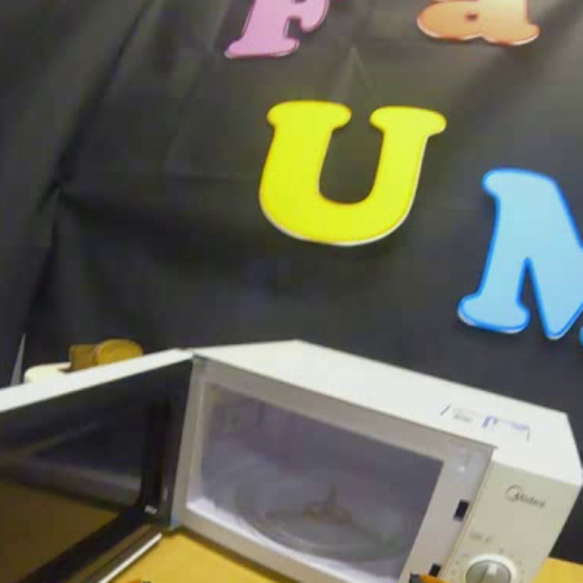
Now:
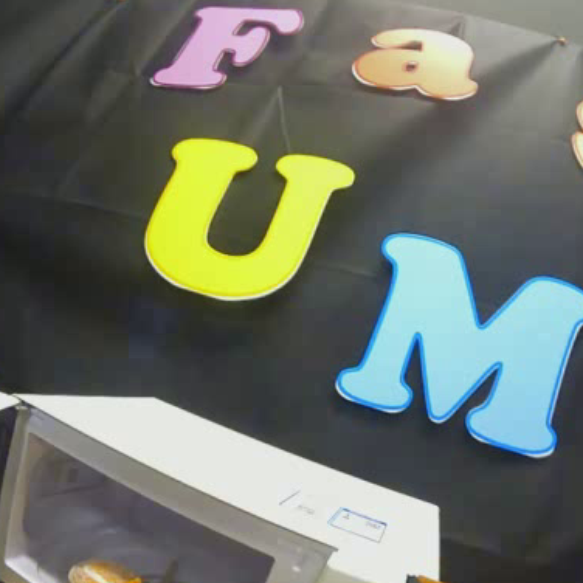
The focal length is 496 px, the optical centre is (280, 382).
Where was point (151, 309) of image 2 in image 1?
[272, 265]
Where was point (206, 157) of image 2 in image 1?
[302, 117]
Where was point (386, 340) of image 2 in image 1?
[500, 267]
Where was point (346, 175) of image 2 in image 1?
[438, 122]
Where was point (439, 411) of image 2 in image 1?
[555, 329]
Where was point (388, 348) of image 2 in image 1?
[502, 274]
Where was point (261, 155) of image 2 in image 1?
[354, 111]
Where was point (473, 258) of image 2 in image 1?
[567, 186]
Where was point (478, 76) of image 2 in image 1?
[536, 20]
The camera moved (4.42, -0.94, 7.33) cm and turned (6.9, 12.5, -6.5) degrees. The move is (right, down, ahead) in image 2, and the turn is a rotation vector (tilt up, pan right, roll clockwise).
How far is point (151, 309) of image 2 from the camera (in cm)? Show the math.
Same point in image 1: (272, 265)
Lens distortion: too large to triangulate
Depth ≈ 80.1 cm
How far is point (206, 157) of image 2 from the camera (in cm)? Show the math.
Same point in image 1: (302, 117)
Lens distortion: too large to triangulate
Depth ≈ 80.1 cm
